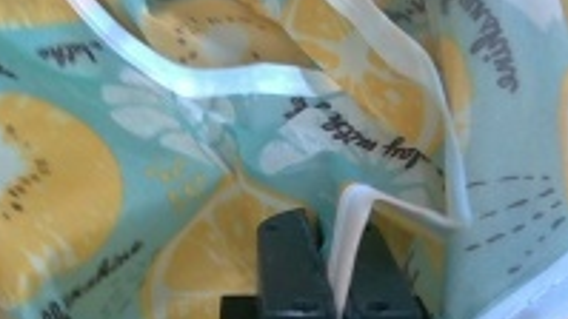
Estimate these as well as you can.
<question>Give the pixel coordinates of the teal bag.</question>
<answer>[27, 166]</answer>
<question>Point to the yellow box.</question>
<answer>No yellow box in view</answer>
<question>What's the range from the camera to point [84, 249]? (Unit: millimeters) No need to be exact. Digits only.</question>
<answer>116</answer>
